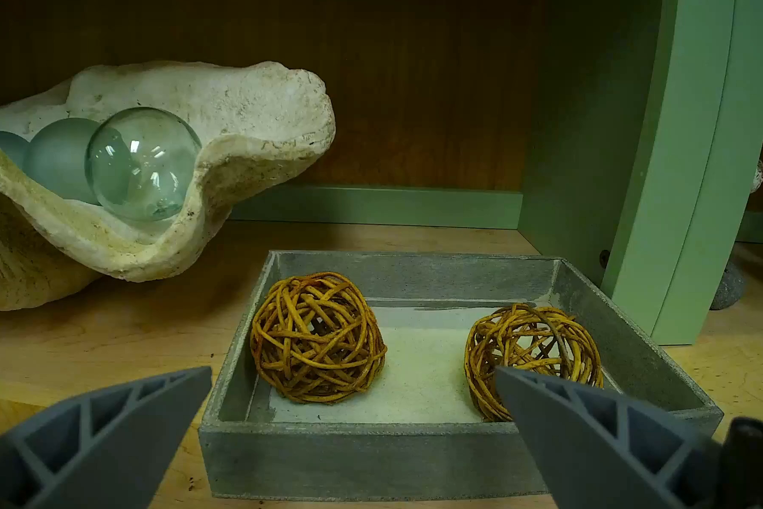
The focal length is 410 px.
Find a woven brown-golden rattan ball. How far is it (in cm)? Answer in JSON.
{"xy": [316, 342], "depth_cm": 23.2}
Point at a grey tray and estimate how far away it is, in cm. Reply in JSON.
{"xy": [412, 439], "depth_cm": 18.6}
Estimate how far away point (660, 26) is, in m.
0.245
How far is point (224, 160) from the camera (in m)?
0.277
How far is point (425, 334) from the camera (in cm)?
33.9
